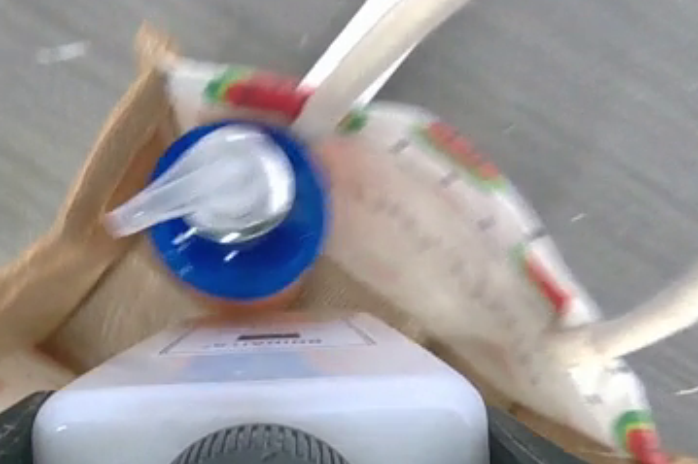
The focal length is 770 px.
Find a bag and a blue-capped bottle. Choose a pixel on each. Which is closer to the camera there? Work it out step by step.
Bag: at (436, 249), depth ≈ 28.3 cm
Blue-capped bottle: at (234, 214), depth ≈ 21.6 cm
Comparison: 21.6 < 28.3
Closer to the camera: blue-capped bottle
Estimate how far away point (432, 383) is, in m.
0.125
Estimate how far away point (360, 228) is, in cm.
30.7
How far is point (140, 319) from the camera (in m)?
0.363
